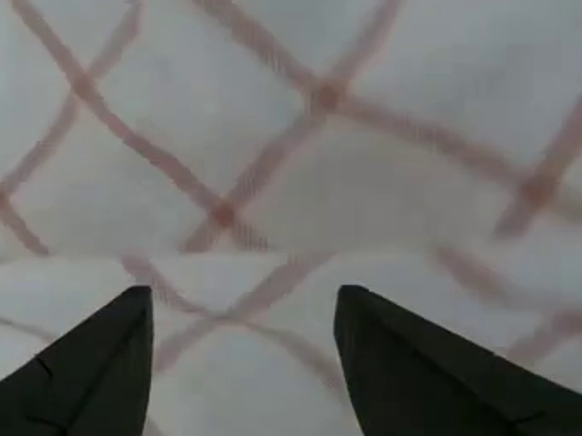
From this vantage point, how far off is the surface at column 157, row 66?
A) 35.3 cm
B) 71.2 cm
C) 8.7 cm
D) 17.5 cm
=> D) 17.5 cm
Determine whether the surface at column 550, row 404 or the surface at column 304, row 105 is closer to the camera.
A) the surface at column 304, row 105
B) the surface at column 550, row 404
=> B) the surface at column 550, row 404
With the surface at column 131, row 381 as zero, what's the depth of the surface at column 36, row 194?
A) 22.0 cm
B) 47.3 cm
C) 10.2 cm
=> C) 10.2 cm
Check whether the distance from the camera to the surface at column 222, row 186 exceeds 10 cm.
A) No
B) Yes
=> B) Yes
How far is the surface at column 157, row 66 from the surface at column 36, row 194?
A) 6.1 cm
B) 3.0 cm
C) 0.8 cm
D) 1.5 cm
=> A) 6.1 cm
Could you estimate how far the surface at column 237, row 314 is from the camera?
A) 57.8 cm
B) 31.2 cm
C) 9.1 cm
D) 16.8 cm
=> D) 16.8 cm
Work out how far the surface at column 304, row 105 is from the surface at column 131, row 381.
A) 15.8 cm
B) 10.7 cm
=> B) 10.7 cm
